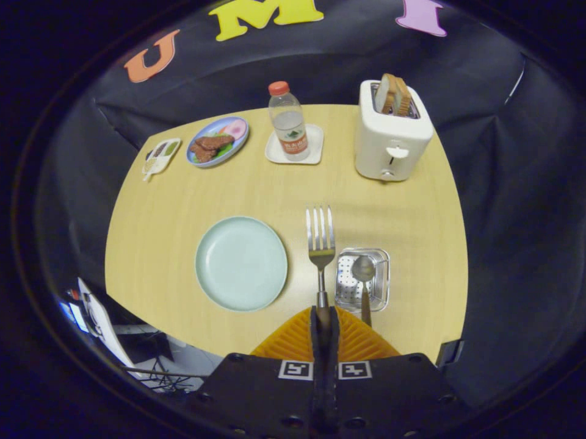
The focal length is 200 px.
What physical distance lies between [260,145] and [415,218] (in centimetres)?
42.8

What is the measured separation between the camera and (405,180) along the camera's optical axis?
1.236 ft

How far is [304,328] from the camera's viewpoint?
10.0cm

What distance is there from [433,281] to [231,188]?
49.6cm

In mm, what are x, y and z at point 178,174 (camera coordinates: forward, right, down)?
(510, -357, -156)

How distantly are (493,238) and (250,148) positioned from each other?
0.973m

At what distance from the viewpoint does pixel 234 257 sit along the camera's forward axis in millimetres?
379

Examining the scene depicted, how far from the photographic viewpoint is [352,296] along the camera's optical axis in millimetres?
304

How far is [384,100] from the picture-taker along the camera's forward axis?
252 millimetres

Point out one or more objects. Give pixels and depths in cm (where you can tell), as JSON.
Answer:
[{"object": "table", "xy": [177, 202], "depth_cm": 47.0}, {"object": "plate", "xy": [240, 263], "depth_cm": 37.4}, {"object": "fork", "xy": [320, 244]}, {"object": "wire cutlery holder", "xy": [347, 285]}]

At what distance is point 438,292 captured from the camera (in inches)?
10.83

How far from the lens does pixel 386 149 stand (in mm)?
274

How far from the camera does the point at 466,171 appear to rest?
0.609 metres

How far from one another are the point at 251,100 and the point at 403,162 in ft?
2.022

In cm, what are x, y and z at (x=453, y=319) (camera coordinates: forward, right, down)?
(24.2, 31.0, 23.6)

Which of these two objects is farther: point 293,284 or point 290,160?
point 290,160

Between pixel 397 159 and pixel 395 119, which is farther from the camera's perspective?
pixel 397 159

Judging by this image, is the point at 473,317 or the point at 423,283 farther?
the point at 473,317
